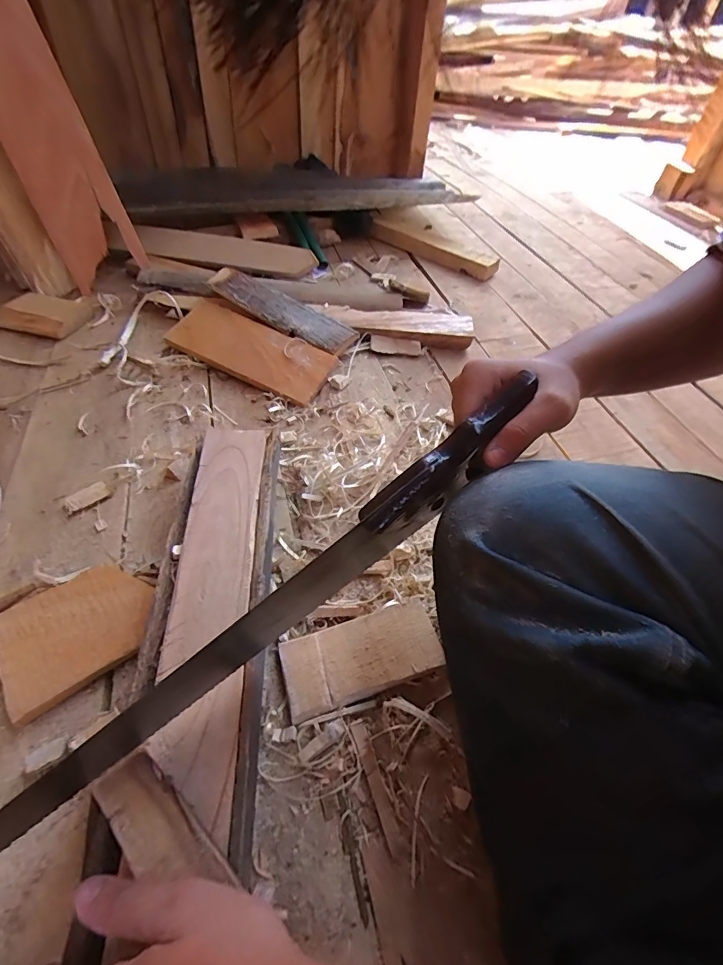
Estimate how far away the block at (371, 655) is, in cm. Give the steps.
Opposite edges: (284, 685), (435, 633)
True span ≈ 13.3 cm
Apparent span = √((435 - 284)² + (685 - 633)²) = 160 px
Focal length ≈ 430 px
Distance = focal length × true span / apparent span = 430 × 13.3 / 160 = 35.7 cm
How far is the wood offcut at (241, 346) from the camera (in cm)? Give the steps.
Opposite edges: (182, 319), (324, 385)
True span ≈ 22.6 cm
Apparent span = √((324 - 182)² + (385 - 319)²) = 157 px
Distance = focal length × true span / apparent span = 430 × 22.6 / 157 = 61.9 cm
